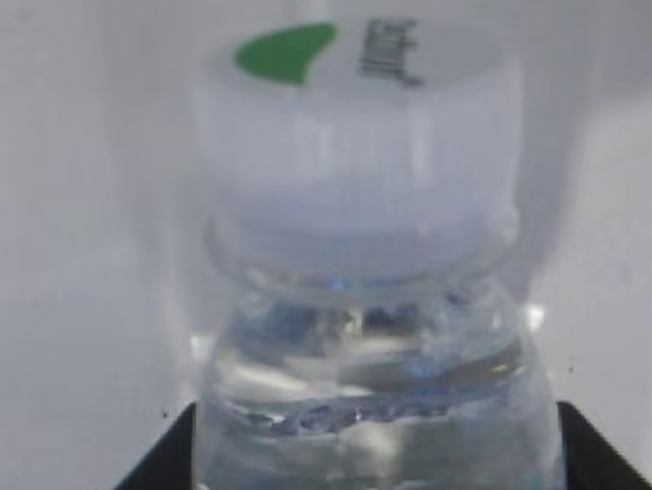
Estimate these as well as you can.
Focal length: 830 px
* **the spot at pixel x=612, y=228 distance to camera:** 12.3 centimetres
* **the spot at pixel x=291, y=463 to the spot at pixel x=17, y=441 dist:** 6.5 centimetres
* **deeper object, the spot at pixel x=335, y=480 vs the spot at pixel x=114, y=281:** The spot at pixel x=114, y=281
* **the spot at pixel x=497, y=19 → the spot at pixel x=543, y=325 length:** 5.0 centimetres
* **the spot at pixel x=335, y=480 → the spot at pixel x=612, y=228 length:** 5.8 centimetres
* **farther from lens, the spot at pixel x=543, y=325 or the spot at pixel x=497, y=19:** The spot at pixel x=543, y=325
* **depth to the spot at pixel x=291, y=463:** 9.9 centimetres
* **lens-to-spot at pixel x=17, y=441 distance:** 14.3 centimetres
